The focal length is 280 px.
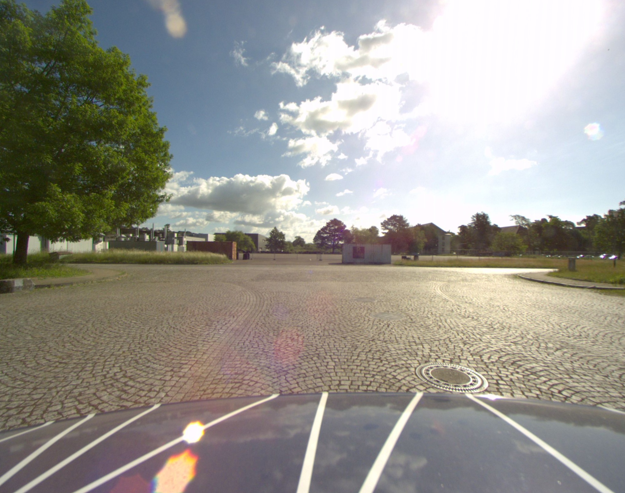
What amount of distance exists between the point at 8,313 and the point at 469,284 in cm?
1613

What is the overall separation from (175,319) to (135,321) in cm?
78

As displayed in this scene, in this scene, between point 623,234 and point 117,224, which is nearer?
point 117,224

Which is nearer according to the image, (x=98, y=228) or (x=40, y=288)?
(x=40, y=288)

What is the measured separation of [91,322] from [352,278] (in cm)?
1193

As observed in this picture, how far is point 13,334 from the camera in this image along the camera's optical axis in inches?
211

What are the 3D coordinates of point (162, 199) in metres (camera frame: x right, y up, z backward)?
(-9.12, 2.84, -17.69)

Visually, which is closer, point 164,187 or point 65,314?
point 65,314

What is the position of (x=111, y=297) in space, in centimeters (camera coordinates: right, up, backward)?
(-642, -165, -927)

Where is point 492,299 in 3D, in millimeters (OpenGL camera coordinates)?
(6036, -1782, -9029)

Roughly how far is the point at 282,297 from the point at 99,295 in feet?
19.9

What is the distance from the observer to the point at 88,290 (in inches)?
432

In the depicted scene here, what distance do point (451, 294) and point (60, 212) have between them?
1586cm

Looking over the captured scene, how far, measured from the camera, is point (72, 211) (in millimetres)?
11878

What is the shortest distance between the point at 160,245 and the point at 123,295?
107ft

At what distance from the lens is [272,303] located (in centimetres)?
877

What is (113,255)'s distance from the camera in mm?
31534

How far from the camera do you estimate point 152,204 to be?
1743 cm

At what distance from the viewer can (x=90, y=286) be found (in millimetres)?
12120

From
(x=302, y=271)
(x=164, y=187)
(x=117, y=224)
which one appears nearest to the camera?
(x=117, y=224)

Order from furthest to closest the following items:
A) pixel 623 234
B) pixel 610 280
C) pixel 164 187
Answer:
pixel 623 234, pixel 164 187, pixel 610 280

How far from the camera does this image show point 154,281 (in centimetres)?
1446

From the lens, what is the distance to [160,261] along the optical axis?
31168 millimetres
